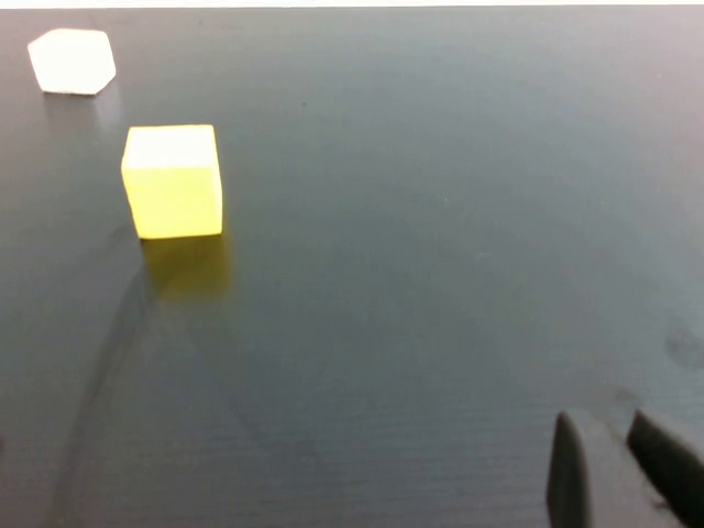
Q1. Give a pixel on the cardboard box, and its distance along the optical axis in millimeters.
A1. I can't see the cardboard box here.

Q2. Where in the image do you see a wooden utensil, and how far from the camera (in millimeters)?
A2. I can't spot any wooden utensil.

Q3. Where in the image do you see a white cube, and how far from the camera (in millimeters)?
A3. (73,61), 344 mm

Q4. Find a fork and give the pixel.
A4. There isn't a fork in this view.

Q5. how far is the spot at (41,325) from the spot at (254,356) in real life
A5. About 74 mm

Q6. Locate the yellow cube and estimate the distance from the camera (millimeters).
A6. (172,182), 245 mm

